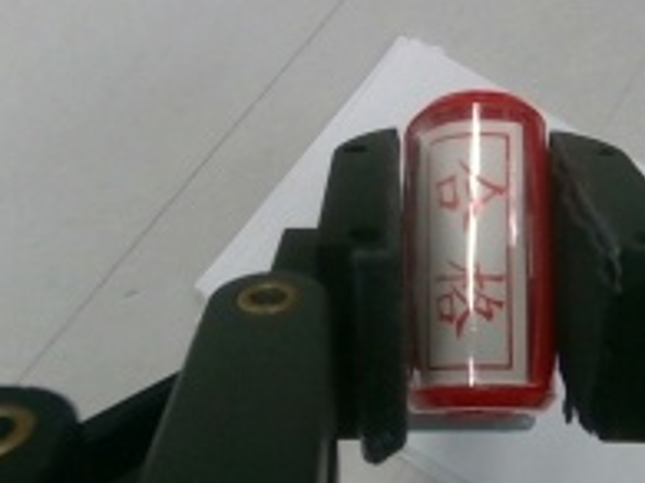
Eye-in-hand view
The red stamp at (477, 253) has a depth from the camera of 102 millimeters.
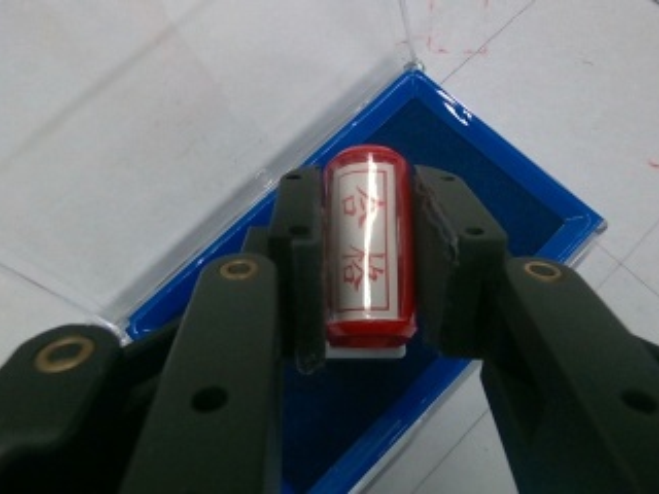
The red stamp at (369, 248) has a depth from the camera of 104 millimeters.
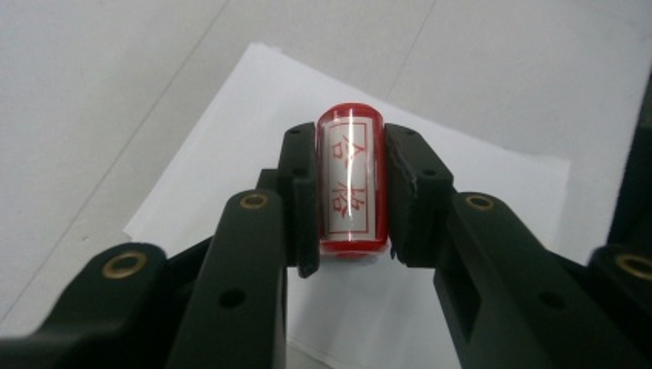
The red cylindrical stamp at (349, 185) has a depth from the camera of 104 millimeters.
